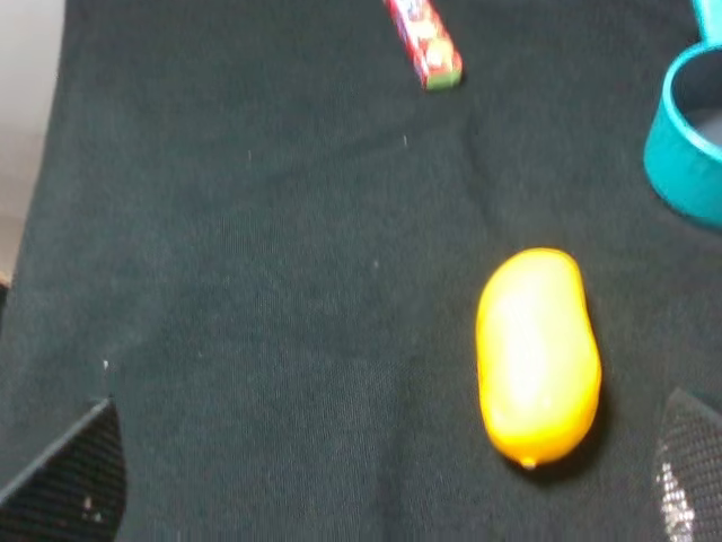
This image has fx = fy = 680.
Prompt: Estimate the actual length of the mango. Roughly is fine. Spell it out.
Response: Twelve centimetres.

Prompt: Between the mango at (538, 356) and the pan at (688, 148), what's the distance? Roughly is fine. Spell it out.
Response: Sixteen centimetres.

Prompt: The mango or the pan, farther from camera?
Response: The pan.

